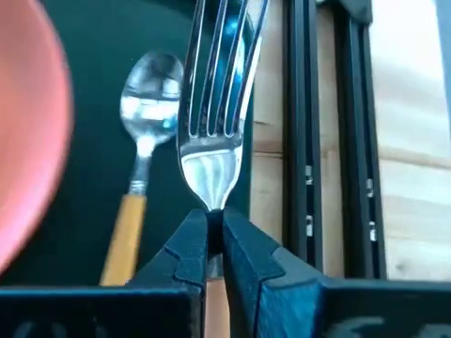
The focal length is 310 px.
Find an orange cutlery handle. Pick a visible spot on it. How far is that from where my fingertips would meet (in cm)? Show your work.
Where the fingertips would meet: at (212, 222), depth ≈ 10.9 cm
Orange cutlery handle: at (122, 256), depth ≈ 17.8 cm
Forward = object depth - fingertip depth = 17.8 - 10.9 = 6.9 cm
Right of the fingertips ≈ -4.6 cm
Down from the fingertips ≈ 3.2 cm
Straight-line distance = √(forward² + right² + down²) = √(6.9² + (-4.6)² + 3.2²) = 8.9 cm
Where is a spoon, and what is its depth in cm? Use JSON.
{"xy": [151, 89], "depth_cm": 21.0}
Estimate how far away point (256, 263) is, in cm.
6.6
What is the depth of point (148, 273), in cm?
6.3
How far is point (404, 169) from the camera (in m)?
0.245
